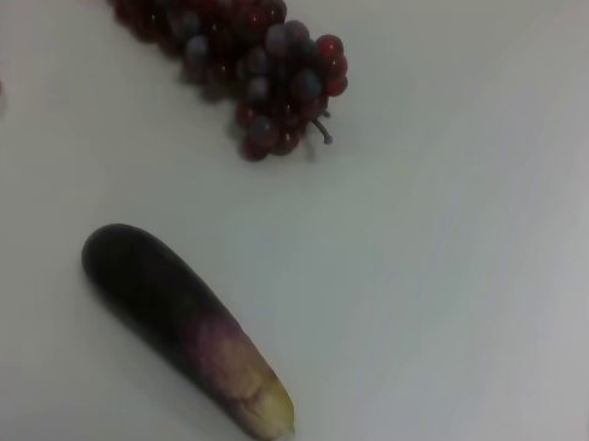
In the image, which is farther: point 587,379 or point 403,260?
point 403,260

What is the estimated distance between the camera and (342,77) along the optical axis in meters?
0.445

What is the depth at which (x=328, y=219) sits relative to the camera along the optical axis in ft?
1.487

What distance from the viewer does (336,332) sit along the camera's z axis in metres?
0.409

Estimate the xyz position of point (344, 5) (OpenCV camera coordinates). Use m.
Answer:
(0.038, -0.163, 0.567)

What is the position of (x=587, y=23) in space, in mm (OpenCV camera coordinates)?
(214, -144, 538)

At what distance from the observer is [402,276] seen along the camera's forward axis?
42.7cm

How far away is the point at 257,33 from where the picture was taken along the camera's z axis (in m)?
0.445

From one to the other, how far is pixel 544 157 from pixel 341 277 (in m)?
0.157

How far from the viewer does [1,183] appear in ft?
1.597

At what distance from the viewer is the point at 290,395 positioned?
0.390m

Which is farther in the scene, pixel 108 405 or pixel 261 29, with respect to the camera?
pixel 261 29

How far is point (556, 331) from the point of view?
0.399 metres

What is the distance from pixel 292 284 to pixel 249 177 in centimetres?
8.5

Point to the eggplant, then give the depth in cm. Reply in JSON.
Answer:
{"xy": [184, 328], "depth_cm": 38.3}

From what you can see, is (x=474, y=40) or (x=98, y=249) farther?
(x=474, y=40)

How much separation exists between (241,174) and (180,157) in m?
0.043

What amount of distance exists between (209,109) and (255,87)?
0.066m
